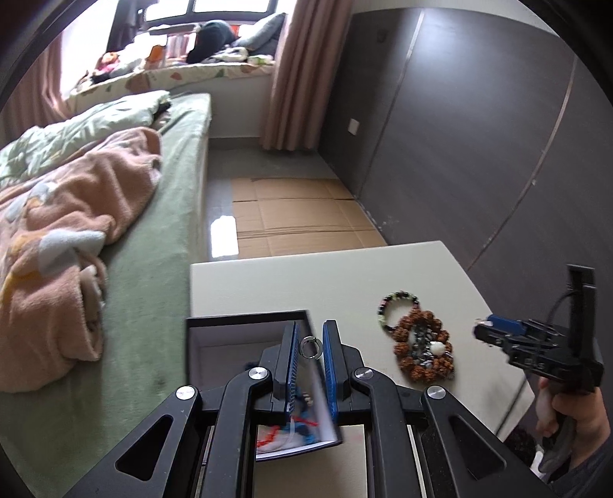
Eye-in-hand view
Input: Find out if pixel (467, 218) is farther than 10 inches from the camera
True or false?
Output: True.
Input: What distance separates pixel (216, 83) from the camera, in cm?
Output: I'd estimate 118.0 centimeters.
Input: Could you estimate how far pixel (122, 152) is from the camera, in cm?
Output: 31.6 centimeters, roughly.
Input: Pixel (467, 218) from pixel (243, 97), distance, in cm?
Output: approx 147.3 centimeters
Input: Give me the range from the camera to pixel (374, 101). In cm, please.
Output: About 104.7 centimeters.
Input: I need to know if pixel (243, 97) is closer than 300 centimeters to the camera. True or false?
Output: True.
